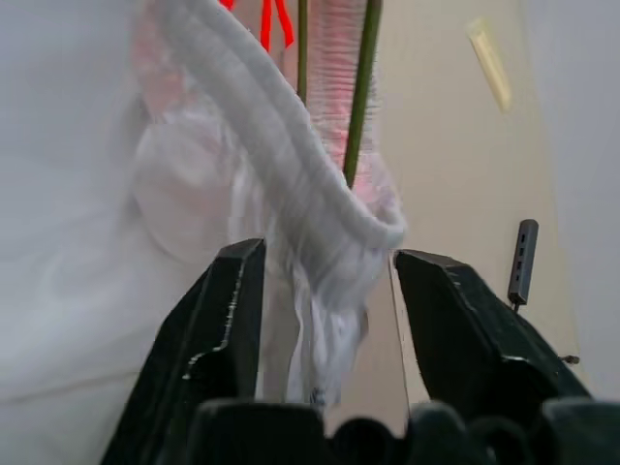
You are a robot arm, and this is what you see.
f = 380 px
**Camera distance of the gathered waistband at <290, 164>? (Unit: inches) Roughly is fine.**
4 in

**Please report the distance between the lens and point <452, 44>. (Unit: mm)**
444 mm

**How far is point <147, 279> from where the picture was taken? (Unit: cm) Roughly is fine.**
19 cm

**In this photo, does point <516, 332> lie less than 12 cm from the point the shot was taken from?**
Yep

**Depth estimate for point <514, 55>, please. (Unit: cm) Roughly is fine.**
56 cm

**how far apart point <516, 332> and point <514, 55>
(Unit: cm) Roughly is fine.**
64 cm

